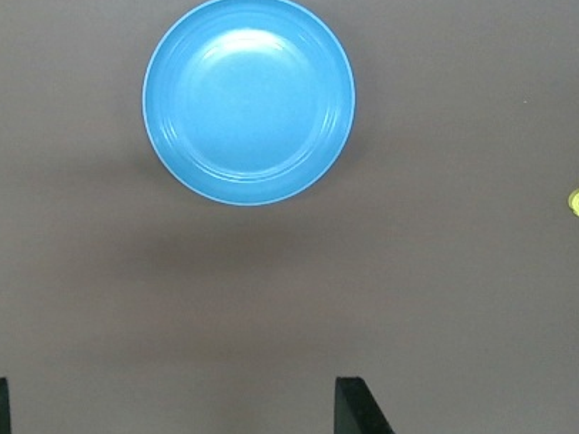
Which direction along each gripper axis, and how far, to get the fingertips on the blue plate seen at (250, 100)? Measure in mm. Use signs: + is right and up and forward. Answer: 50, 105, 377
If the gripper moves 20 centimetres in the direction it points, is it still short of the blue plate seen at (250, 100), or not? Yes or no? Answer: Yes.
